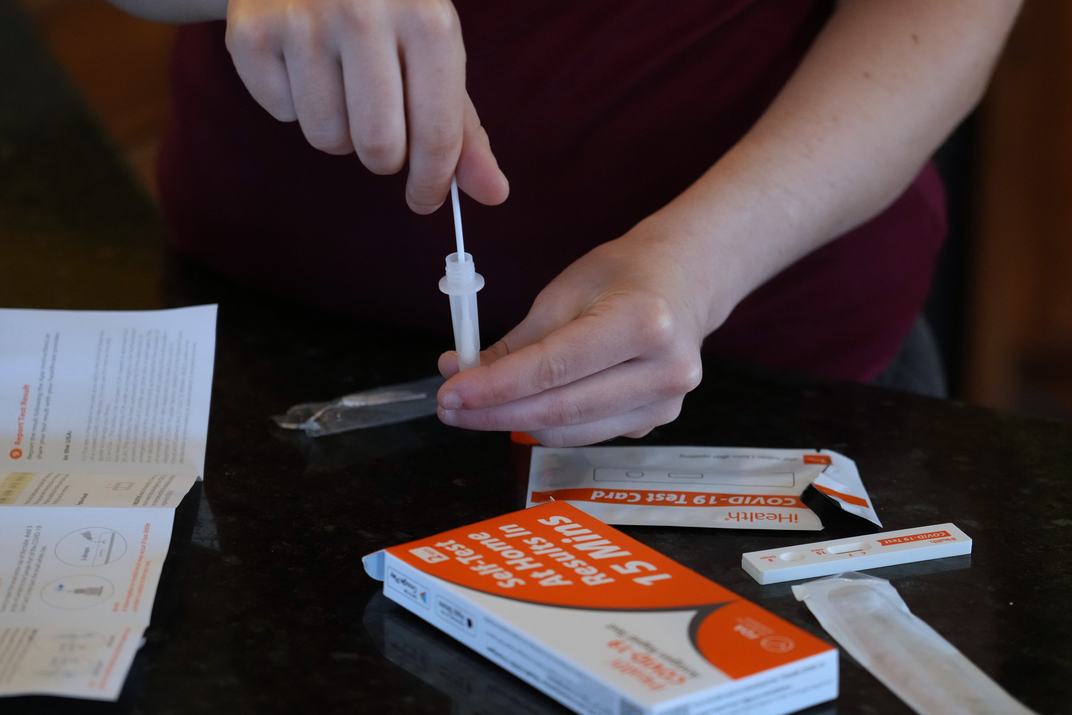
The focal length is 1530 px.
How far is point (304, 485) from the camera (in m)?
0.553
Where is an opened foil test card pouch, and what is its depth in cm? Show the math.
Position in the image: (698, 486)
Edges: (531, 479), (865, 492)
Span in the image = √((865 − 531)² + (492 − 479)²) = 334 px
True span ≈ 12.0 cm
Depth = focal length × true span / span in the image = 1530 × 12.0 / 334 = 55.0 cm
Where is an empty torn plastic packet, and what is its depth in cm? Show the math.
Position in the image: (365, 407)
Edges: (279, 425), (442, 384)
Span in the image = √((442 − 279)² + (425 − 384)²) = 168 px
True span ≈ 6.7 cm
Depth = focal length × true span / span in the image = 1530 × 6.7 / 168 = 61.0 cm
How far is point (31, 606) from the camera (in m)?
0.463
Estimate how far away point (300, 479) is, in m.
0.557
